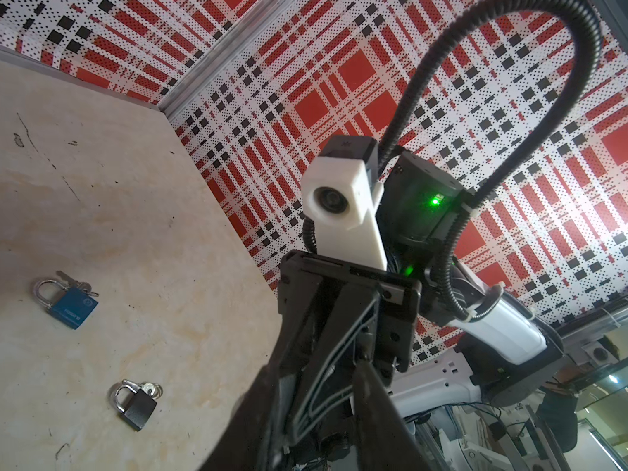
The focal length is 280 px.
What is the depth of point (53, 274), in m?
0.34
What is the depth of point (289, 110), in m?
0.74
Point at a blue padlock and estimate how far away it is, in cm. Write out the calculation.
Location: (74, 306)
Edge pixels: (45, 279), (88, 314)
Apparent span = √((88 - 45)² + (314 - 279)²) = 55 px
Actual span ≈ 6.2 cm
Distance = focal length · actual span / apparent span = 280 · 6.2 / 55 = 31.6 cm
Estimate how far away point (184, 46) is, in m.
0.68
